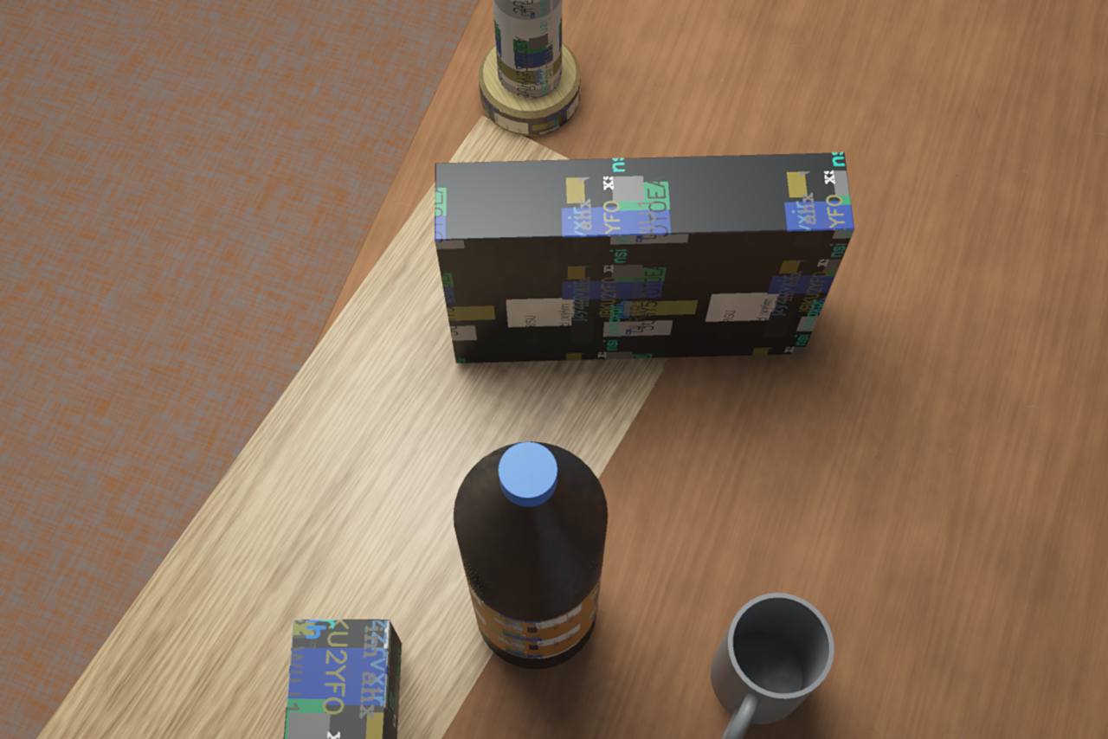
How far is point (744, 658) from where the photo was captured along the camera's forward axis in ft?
3.176

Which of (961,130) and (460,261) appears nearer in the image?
(460,261)

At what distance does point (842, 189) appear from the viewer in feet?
2.920

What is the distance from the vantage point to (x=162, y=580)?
3.263 ft

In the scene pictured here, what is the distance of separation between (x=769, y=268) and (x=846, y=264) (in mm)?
192

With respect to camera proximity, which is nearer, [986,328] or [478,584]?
[478,584]

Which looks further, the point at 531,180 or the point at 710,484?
the point at 710,484

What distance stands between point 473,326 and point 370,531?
6.71 inches

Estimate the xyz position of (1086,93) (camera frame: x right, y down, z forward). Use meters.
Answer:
(0.454, -0.236, 1.159)

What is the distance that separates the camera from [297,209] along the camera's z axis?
6.966 feet

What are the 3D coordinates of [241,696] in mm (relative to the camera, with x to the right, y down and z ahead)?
(-221, 231, 962)

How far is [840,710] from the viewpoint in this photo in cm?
95.8

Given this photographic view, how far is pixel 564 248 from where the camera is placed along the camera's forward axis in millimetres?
892

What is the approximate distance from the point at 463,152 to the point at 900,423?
41.8cm

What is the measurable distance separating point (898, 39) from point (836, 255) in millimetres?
359

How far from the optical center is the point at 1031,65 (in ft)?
3.840

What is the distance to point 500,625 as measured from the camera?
85.9cm

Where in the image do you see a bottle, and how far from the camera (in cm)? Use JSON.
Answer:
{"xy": [532, 551], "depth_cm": 73.5}
